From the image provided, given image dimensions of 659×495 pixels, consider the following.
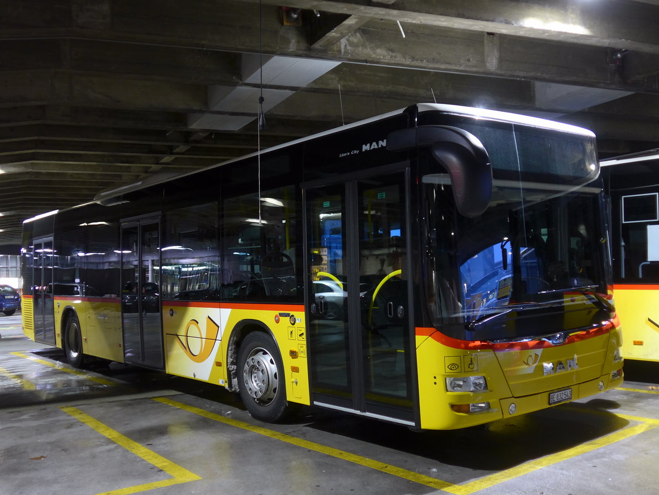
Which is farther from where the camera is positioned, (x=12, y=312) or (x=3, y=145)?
(x=12, y=312)

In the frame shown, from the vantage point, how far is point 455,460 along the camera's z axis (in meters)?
5.80

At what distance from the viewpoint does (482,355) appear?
534 cm

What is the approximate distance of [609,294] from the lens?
259 inches

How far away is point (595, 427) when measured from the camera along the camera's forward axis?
21.9ft

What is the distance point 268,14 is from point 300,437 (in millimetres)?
5387

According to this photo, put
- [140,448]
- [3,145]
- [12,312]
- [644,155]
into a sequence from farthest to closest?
1. [12,312]
2. [3,145]
3. [644,155]
4. [140,448]

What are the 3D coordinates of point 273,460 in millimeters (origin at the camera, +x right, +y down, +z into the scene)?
(-521, 1969, 6016)

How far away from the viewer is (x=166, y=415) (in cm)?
821

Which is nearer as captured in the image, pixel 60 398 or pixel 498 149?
pixel 498 149

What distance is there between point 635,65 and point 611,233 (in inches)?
139

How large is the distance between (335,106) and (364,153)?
22.4 ft

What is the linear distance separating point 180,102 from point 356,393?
715 cm

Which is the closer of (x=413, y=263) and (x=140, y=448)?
(x=413, y=263)

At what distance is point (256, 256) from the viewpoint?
299 inches

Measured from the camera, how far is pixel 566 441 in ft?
20.5

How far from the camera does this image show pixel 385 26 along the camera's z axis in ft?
30.5

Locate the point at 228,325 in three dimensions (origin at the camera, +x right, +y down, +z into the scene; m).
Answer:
(-1.25, 0.96, 8.04)

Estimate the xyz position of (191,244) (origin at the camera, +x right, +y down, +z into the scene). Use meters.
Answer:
(-1.90, -0.05, 8.93)

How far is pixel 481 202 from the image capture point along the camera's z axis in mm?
5057

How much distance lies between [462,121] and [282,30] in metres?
3.86

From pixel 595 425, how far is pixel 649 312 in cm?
270

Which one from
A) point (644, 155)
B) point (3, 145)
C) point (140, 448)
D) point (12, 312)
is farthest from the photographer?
point (12, 312)
